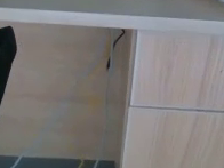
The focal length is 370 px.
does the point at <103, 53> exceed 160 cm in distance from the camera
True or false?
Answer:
false
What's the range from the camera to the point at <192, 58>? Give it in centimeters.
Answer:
47.2
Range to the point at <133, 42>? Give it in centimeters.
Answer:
46.5
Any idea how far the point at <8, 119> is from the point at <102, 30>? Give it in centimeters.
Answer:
51.0
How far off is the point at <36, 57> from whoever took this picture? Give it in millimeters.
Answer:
1110
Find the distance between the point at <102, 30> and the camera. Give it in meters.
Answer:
1.026
